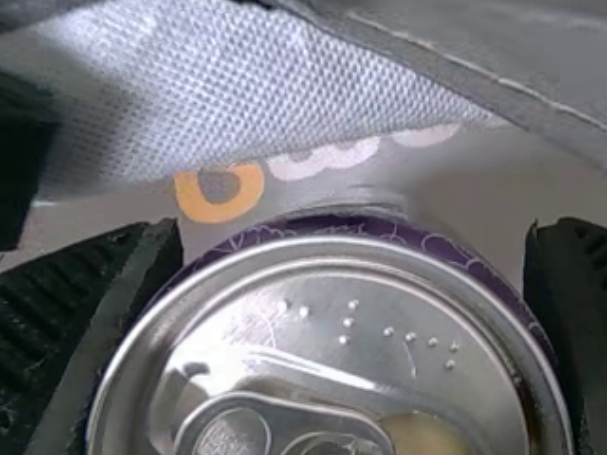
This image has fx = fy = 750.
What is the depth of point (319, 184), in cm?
29.7
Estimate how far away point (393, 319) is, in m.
0.09
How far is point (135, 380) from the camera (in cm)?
8.4
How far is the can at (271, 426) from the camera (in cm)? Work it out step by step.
Actual size ≈ 5.3 cm
Opposite edges: (90, 426), (568, 426)
Apparent size = 568 - 90 = 478 px
Depth = focal length * actual size / apparent size = 750 * 5.3 / 478 = 8.3 cm
